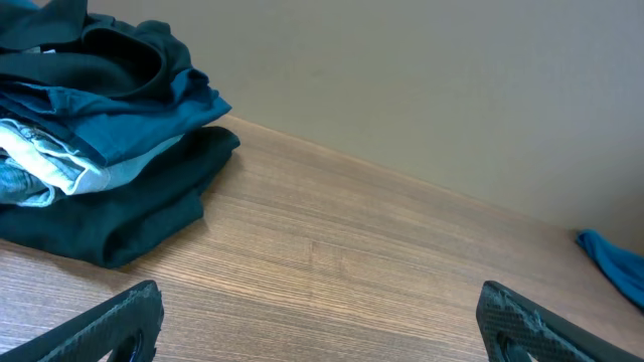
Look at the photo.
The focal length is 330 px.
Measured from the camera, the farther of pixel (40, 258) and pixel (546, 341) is pixel (40, 258).
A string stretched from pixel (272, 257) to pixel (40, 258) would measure 19.0 cm.
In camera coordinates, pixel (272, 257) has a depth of 34.1 cm.
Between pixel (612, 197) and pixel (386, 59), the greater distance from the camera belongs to pixel (612, 197).
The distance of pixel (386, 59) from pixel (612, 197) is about 60.7 cm.
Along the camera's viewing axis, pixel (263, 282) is 31.0 cm out.
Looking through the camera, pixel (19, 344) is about 20.1 cm away.
